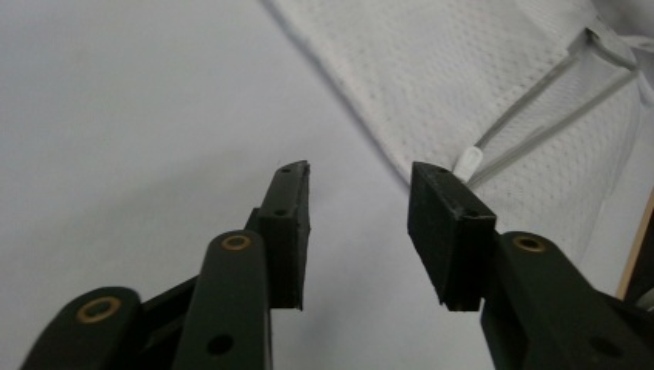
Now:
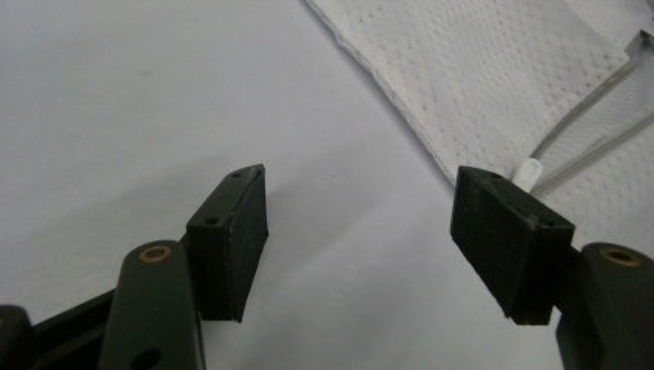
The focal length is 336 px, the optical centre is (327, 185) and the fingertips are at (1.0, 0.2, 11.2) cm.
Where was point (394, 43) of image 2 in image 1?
[343, 33]
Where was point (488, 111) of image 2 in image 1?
[435, 101]
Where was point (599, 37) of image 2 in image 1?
[542, 33]
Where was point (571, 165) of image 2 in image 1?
[510, 153]
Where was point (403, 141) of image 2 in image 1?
[350, 128]
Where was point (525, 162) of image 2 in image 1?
[467, 150]
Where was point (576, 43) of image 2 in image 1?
[521, 38]
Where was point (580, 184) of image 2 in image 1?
[517, 171]
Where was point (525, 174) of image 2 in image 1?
[466, 162]
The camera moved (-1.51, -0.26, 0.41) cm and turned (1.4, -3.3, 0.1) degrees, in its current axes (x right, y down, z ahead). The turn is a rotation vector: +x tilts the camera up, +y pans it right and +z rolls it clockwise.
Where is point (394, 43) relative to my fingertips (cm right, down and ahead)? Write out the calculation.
Match in image 1: (343, 33)
Lens distortion: small
With the camera's turn undone = (343, 33) rotated by (-1.4, 3.3, -0.1) degrees = (362, 42)
Disparity in x = 362 - 394 = -32 px
Pixels from centre = 362 - 327 = 35 px
Depth = (focal length · move right - pixels from centre · move ahead) / disparity = (336 · (-1.51) - 35 · 0.41) / (-32) = (-507.36 - 14.35) / (-32) = -521.71 / (-32) = 16.3 cm
Right of the camera = (x - centre x) · depth / focal length = (394 - 327) · 16.3 / 336 = 3.3 cm
Down from the camera = (y - centre y) · depth / focal length = (43 - 185) · 16.3 / 336 = -6.9 cm
Offset = (right, down, depth) - fingertips = (3.3, -6.9, 16.3) - (1.0, 0.2, 11.2) = (2.3, -7.1, 5.1) cm
Between the fingers? no
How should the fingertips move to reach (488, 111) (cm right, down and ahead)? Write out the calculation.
Match in image 1: (435, 101)
Lens distortion: small
With the camera's turn undone = (435, 101) rotated by (-1.4, 3.3, -0.1) degrees = (456, 108)
Disparity in x = 456 - 488 = -32 px
Pixels from centre = 456 - 327 = 129 px
Depth = (focal length · move right - pixels from centre · move ahead) / disparity = (336 · (-1.51) - 129 · 0.41) / (-32) = (-507.36 - 52.89) / (-32) = -560.25 / (-32) = 17.5 cm
Right of the camera = (x - centre x) · depth / focal length = (488 - 327) · 17.5 / 336 = 8.4 cm
Down from the camera = (y - centre y) · depth / focal length = (111 - 185) · 17.5 / 336 = -3.9 cm
Offset = (right, down, depth) - fingertips = (8.4, -3.9, 17.5) - (1.0, 0.2, 11.2) = (7.4, -4.1, 6.3) cm
Between the fingers? no
